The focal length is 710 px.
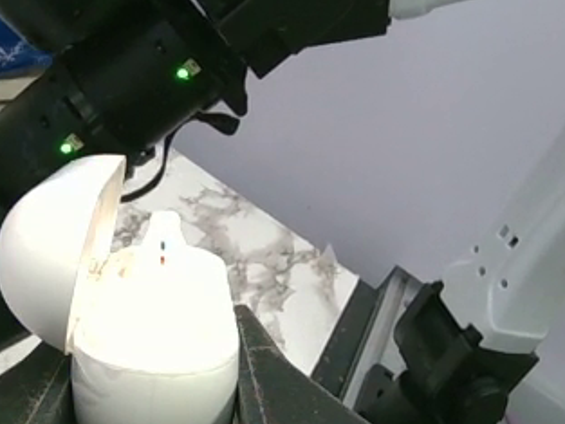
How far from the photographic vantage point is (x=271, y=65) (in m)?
0.285

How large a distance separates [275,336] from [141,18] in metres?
0.392

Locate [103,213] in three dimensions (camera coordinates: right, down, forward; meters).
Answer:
(-0.031, 0.000, 0.120)

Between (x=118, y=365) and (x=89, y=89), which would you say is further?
(x=89, y=89)

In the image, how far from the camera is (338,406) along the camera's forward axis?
88 millimetres

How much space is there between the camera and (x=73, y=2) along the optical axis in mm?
256

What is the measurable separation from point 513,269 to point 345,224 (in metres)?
0.393

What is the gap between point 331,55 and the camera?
78.4cm

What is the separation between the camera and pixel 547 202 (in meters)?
0.442

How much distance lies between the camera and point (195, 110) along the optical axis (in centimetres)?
30.3

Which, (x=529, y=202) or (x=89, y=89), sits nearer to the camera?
(x=89, y=89)

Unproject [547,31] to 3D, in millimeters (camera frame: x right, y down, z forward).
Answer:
(254, -174, 723)

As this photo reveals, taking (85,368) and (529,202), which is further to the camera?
(529,202)

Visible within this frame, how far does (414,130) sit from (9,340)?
573 millimetres

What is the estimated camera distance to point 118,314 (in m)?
0.097

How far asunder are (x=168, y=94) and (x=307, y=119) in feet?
1.751

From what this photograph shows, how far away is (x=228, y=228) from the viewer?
28.72 inches

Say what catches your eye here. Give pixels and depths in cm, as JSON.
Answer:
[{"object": "white oval charging case", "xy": [159, 359], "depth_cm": 8.9}]
